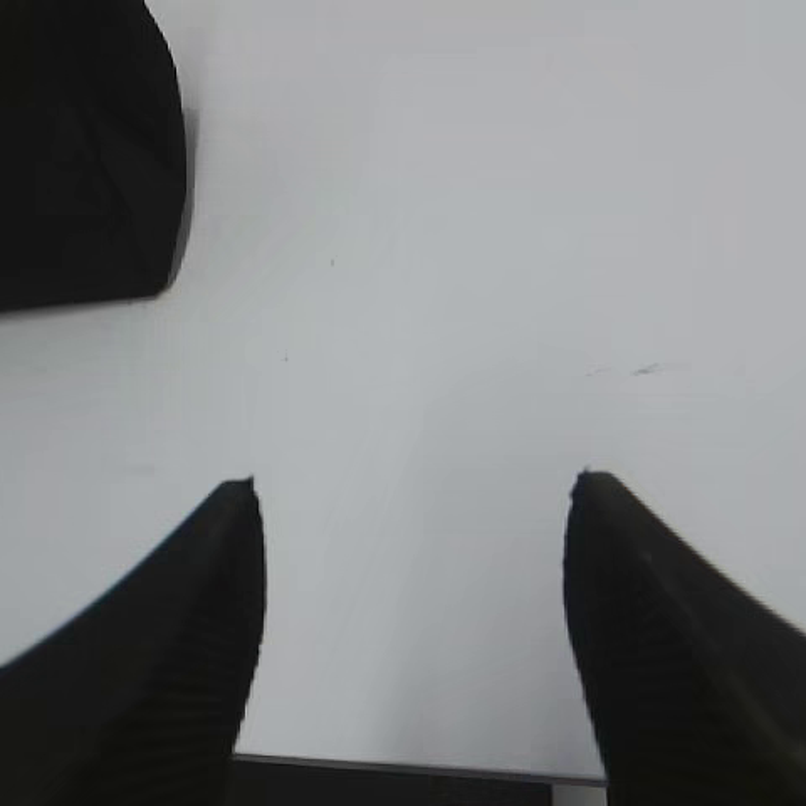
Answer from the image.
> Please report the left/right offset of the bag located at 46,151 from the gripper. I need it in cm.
left by 15.7 centimetres
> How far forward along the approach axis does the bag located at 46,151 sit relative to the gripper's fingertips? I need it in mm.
274 millimetres
